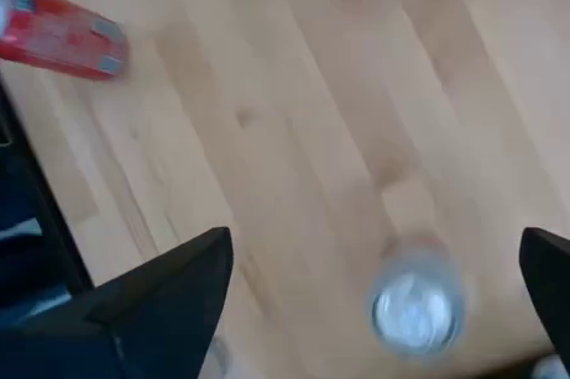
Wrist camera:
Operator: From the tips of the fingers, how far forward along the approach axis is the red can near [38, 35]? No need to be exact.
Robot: 24 cm.
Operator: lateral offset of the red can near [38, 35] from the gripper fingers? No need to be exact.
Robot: Left by 25 cm.
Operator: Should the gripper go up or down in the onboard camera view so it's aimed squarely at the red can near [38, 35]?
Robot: Up.
